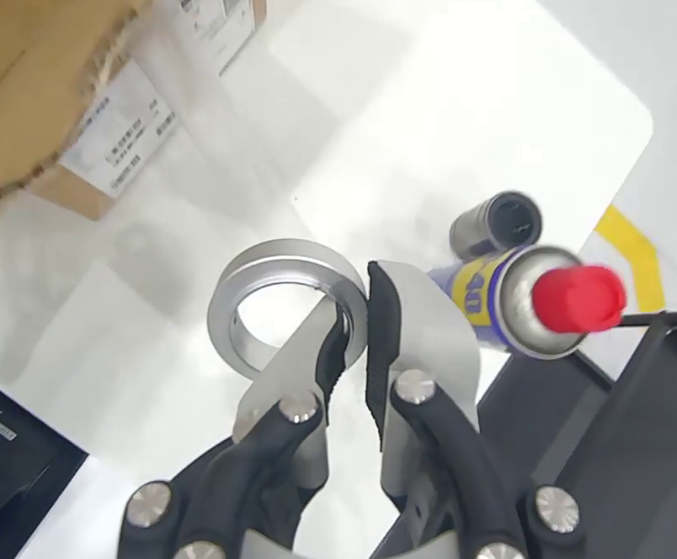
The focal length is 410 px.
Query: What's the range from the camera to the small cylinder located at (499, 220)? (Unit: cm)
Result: approximately 30.2 centimetres
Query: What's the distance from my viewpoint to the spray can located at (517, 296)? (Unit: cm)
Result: approximately 20.1 centimetres
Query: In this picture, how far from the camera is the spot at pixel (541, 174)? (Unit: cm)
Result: approximately 38.6 centimetres
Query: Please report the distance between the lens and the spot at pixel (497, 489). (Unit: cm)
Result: approximately 6.5 centimetres
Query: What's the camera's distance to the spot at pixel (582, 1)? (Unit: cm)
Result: approximately 118.0 centimetres
